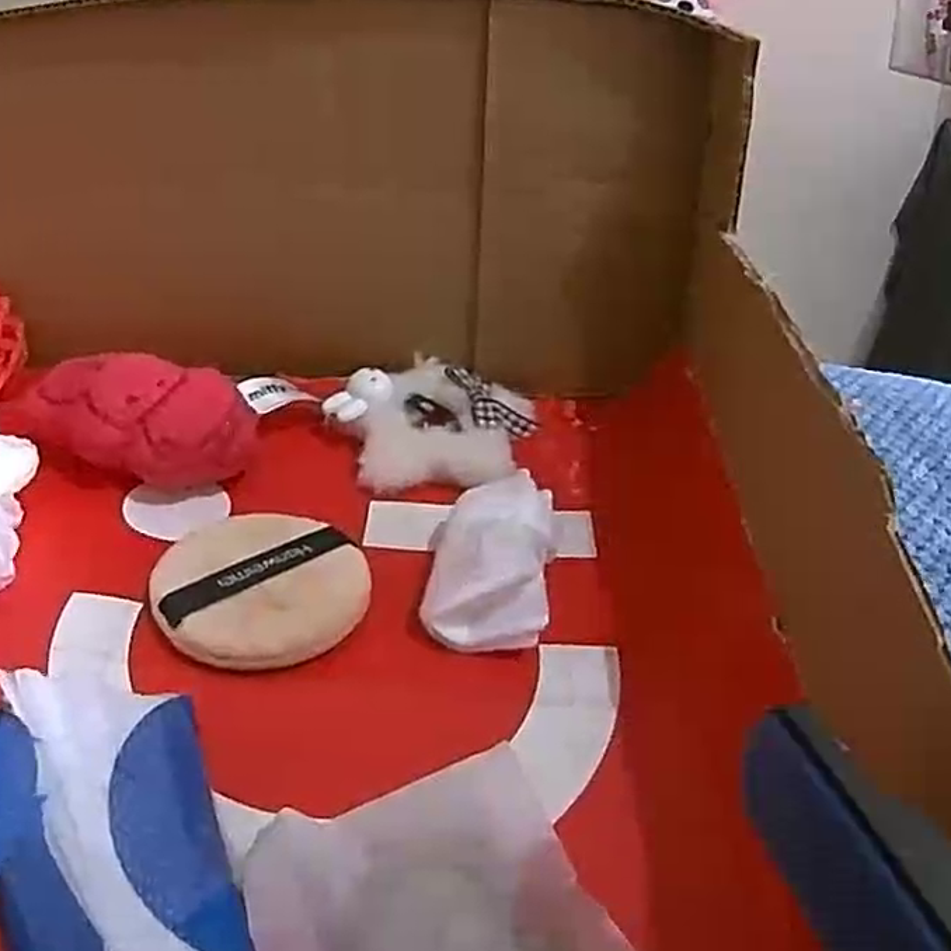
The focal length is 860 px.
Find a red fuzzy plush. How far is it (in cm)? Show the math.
Position in the image: (145, 420)
Edges: (116, 474), (142, 354)
Size in the image = sqrt((142 - 116)**2 + (474 - 354)**2) = 123 px
True size ~ 3.7 cm
Distance from the camera = focal length * true size / size in the image = 860 * 3.7 / 123 = 25.9 cm
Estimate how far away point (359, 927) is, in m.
0.133
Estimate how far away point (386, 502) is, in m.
0.254
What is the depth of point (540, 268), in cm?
27.3
